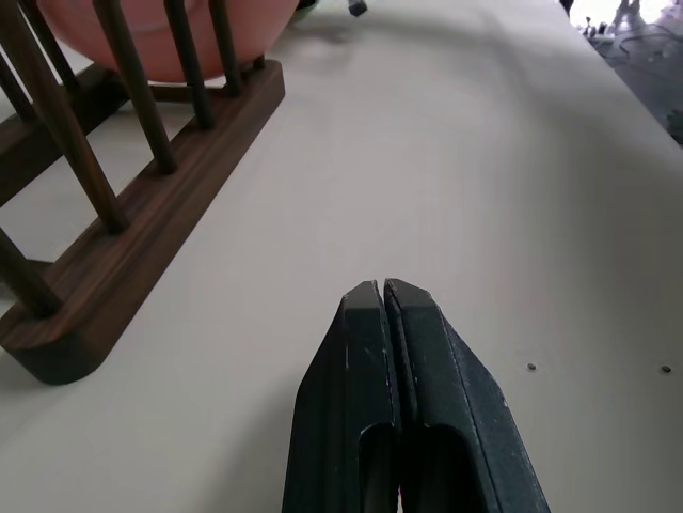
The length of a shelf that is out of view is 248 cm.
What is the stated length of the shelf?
248 cm.

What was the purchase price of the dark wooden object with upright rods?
The photo cannot show this.

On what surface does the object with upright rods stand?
On a white tabletop.

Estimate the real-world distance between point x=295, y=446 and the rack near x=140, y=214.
12.7 centimetres

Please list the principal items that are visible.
Wooden rack, pink rounded object, black gripper, white table.

